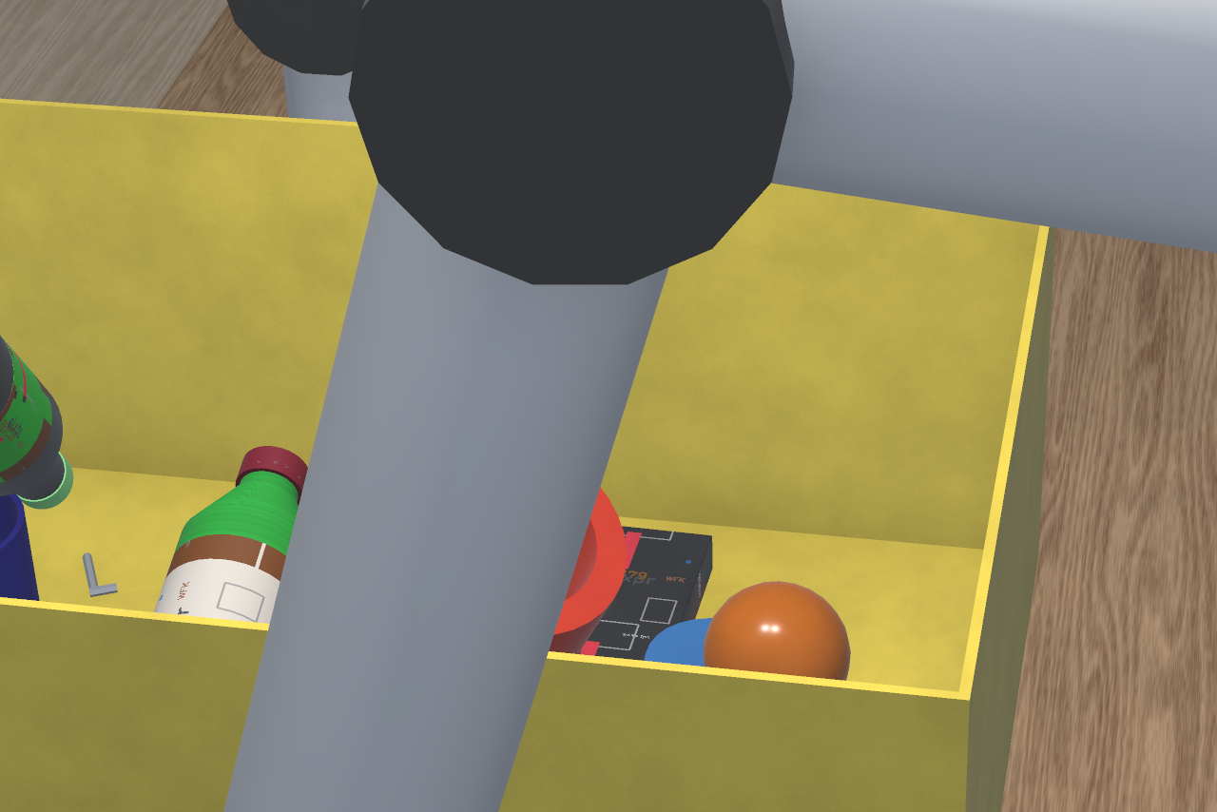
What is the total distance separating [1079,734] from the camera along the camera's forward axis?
4.606 feet

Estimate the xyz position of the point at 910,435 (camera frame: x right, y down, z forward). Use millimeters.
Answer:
(149, 15, 1494)

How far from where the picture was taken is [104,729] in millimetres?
1167

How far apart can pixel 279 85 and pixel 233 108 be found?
0.042 metres

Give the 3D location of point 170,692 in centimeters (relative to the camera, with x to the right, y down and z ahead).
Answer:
(-16.6, 10.9, 115.0)

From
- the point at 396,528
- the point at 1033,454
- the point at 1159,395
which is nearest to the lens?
the point at 396,528

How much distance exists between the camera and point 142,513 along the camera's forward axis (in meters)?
1.573

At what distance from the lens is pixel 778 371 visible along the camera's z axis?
4.884ft

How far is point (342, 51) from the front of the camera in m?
1.727

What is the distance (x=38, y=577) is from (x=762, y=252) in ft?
1.322

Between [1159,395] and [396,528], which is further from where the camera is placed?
[1159,395]

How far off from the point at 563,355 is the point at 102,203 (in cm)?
74.7

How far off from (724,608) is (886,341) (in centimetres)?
17.9

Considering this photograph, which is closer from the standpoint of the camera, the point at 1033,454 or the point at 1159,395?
the point at 1033,454

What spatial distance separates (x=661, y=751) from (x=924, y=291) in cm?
40.0

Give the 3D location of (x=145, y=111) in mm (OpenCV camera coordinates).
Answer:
(-227, -144, 1482)

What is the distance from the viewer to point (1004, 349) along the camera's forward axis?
1.456m

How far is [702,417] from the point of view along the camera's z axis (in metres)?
1.513

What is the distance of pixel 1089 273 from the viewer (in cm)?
175.6

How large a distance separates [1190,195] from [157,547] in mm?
875

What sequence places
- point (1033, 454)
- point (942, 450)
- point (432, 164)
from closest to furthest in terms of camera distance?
1. point (432, 164)
2. point (1033, 454)
3. point (942, 450)

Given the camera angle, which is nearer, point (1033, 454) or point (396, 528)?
point (396, 528)

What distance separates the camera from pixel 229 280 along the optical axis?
1.526 metres
